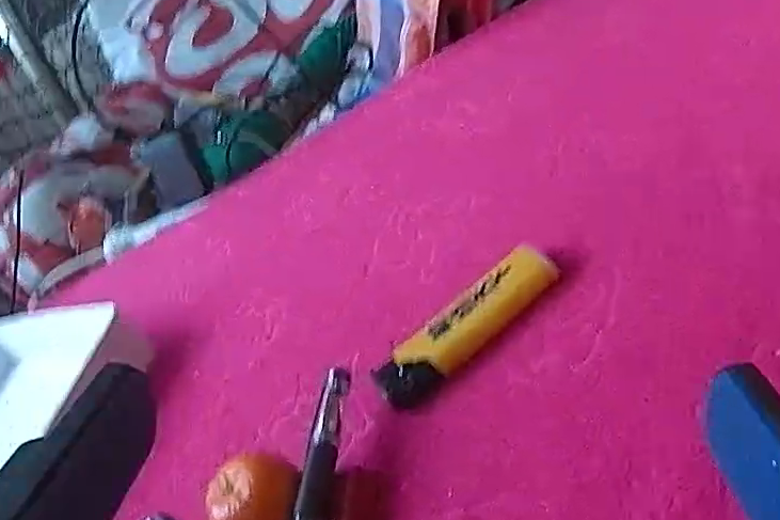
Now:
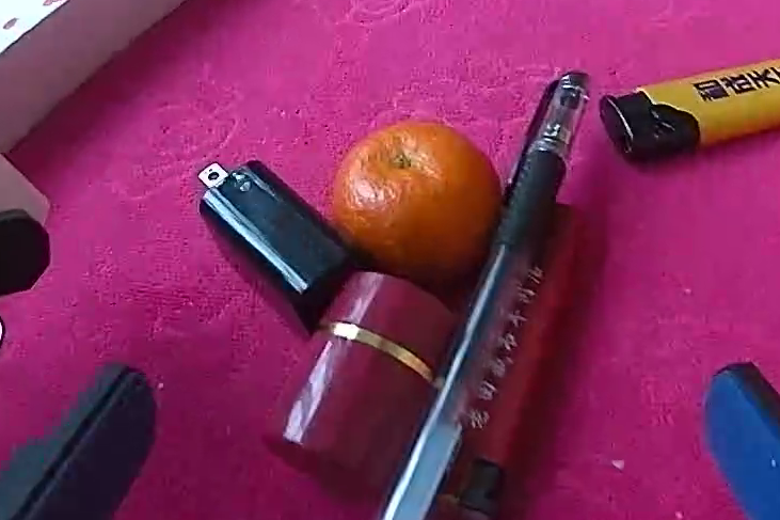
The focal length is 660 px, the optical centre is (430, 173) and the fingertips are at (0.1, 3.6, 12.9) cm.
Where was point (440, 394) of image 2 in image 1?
out of view
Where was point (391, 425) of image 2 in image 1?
out of view
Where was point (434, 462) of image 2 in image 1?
out of view
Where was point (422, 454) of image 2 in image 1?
out of view
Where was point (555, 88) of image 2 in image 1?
[325, 388]
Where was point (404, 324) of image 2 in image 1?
out of view
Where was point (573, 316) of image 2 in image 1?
out of view
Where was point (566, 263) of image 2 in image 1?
[350, 509]
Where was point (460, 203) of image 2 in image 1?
[262, 504]
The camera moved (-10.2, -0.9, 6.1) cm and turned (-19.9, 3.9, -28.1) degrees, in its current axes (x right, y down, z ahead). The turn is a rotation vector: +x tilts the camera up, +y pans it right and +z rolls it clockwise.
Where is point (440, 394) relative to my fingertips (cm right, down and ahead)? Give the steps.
In image 1: out of view, so can't triangulate
Depth ≈ 12.4 cm
Right of the camera = (x − centre x) × depth / focal length = (440 − 430) × 12.4 / 660 = 0.2 cm
Down from the camera = (y − centre y) × depth / focal length = (394 − 173) × 12.4 / 660 = 4.2 cm
Offset = (right, down, depth) − fingertips = (0.2, 4.2, 12.4) − (0.1, 3.6, 12.9) = (0.1, 0.6, -0.5) cm
If I closed now, would that point be between the fingertips? yes
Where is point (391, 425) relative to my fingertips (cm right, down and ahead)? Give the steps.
In image 1: out of view, so can't triangulate
Depth ≈ 11.9 cm
Right of the camera ≈ -0.8 cm
Down from the camera ≈ 4.8 cm
Offset = (right, down, depth) − fingertips = (-0.8, 4.8, 11.9) − (0.1, 3.6, 12.9) = (-0.9, 1.2, -1.0) cm
If I closed now, would that point be between the fingertips? yes
